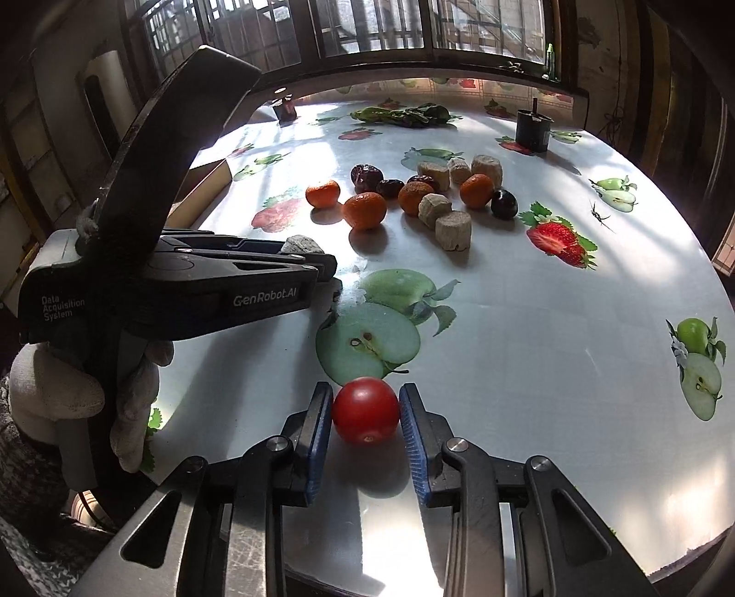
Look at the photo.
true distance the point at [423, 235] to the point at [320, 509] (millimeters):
196
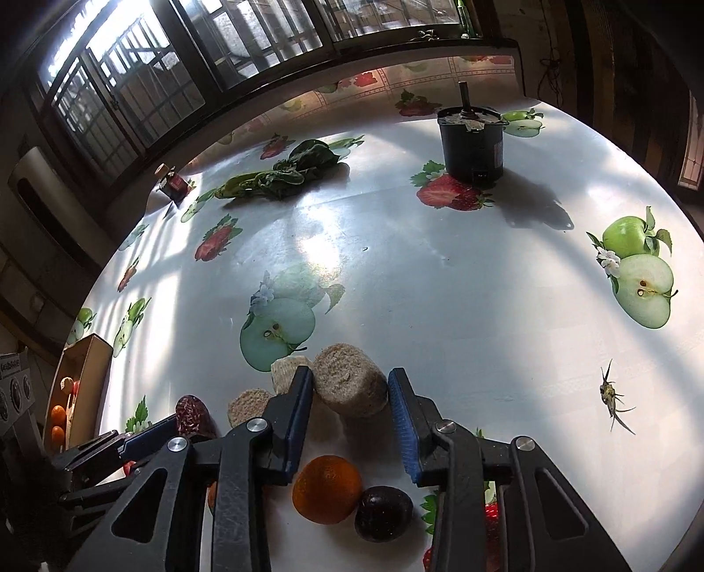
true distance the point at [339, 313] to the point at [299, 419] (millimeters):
93
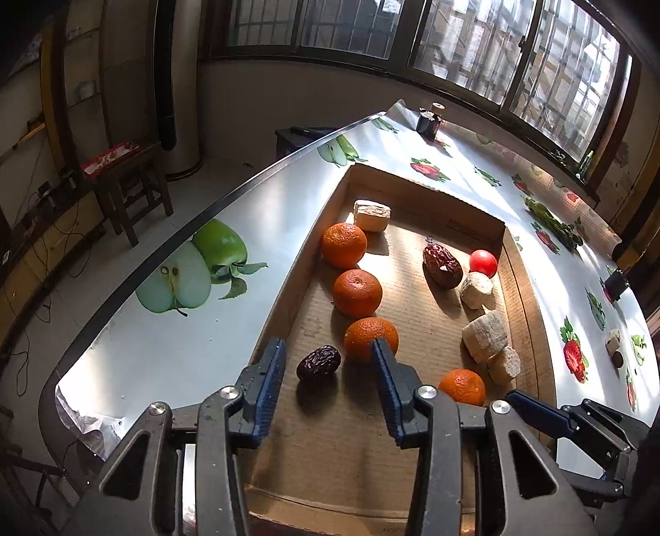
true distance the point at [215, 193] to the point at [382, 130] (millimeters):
1319
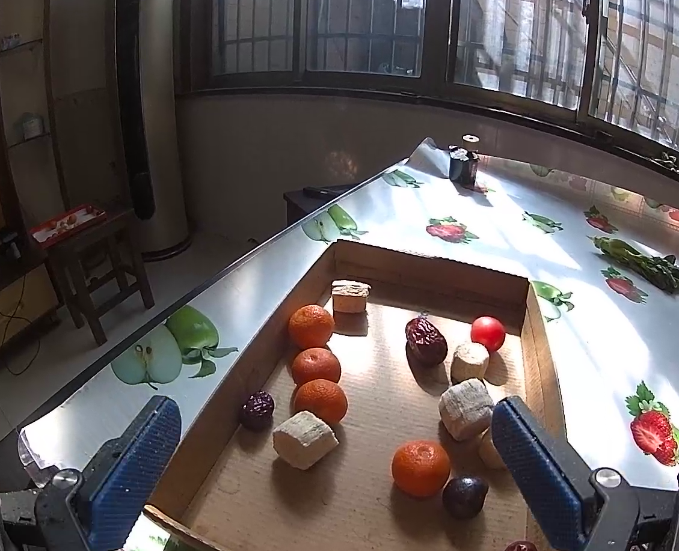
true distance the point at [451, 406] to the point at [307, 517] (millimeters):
109
